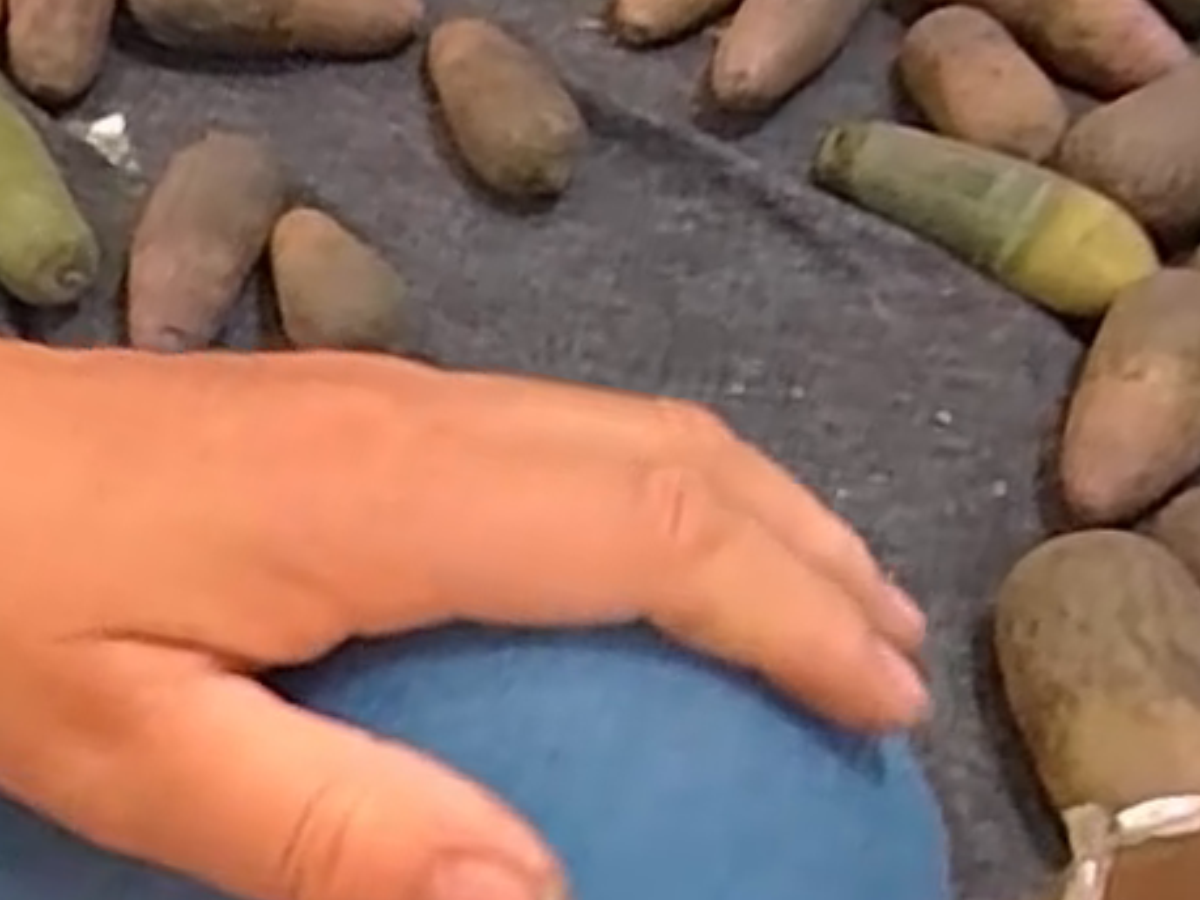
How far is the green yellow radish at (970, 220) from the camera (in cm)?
92.1
